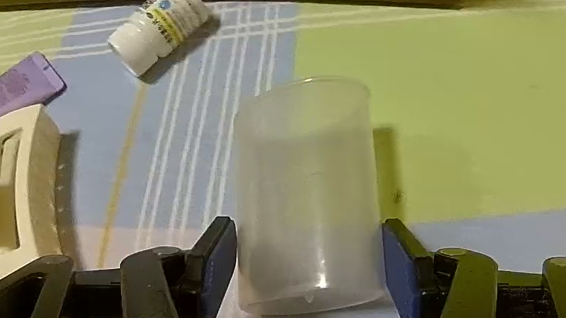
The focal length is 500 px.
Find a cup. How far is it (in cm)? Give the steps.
Pixel: (305, 188)
Edges: (300, 79), (313, 313)
Span in the image = √((313 − 300)² + (313 − 79)²) = 234 px
Physical span ≈ 6.5 cm
Distance = focal length × physical span ÷ span in the image = 500 × 6.5 ÷ 234 = 13.9 cm
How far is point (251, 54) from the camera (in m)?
0.232
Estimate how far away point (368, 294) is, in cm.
12.0
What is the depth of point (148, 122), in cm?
22.2
